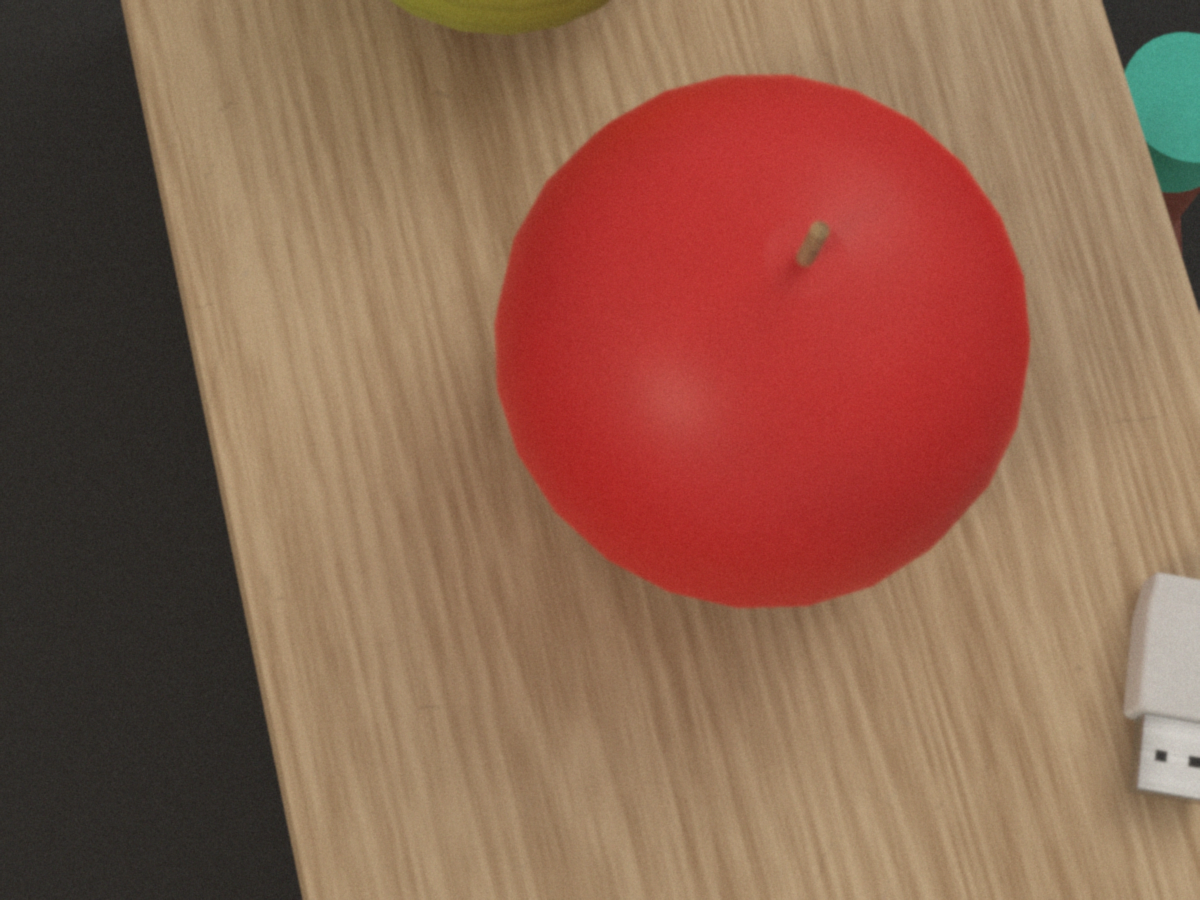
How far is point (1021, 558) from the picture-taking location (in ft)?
1.26

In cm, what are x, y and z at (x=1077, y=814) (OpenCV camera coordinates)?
(7.4, 5.7, 37.4)

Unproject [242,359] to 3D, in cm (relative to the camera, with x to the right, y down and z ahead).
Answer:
(-5.6, -1.4, 38.0)

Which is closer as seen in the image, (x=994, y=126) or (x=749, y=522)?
(x=749, y=522)

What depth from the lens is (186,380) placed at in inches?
27.99

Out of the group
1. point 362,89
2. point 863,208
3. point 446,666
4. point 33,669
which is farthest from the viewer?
point 33,669

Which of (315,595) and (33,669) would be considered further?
(33,669)

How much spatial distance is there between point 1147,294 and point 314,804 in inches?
6.28

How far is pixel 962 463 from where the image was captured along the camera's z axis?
329 millimetres

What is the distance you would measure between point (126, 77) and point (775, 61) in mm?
378

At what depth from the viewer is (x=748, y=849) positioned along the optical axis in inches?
14.45

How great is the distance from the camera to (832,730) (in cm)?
37.3

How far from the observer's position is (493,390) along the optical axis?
383 mm

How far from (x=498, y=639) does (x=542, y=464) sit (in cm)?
4.4

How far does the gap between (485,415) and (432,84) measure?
0.06m

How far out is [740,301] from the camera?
1.035 feet

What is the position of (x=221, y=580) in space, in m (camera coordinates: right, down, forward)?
(-0.109, 0.038, 0.696)

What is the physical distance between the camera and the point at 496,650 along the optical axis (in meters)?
0.37

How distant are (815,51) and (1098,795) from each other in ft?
0.43

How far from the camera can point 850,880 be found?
14.46 inches

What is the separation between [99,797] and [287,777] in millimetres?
330

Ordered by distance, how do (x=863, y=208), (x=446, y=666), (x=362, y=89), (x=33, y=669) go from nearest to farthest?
(x=863, y=208)
(x=446, y=666)
(x=362, y=89)
(x=33, y=669)
